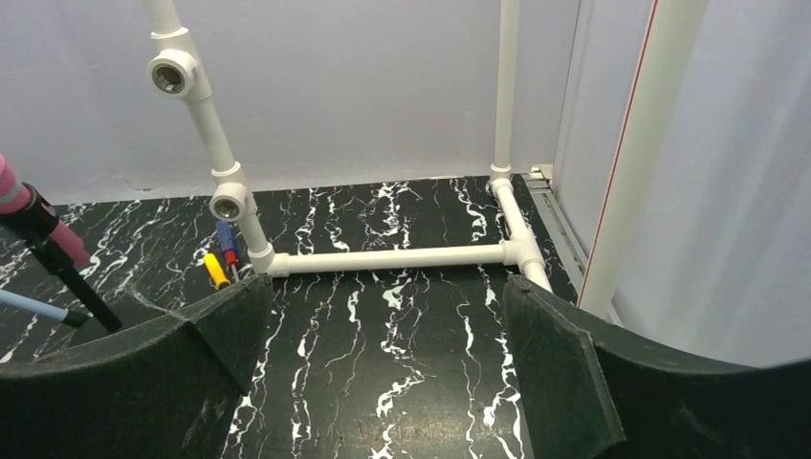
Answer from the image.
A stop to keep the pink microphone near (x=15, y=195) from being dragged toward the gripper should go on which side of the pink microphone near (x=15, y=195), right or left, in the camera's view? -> right
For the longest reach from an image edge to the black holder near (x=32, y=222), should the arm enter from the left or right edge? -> right
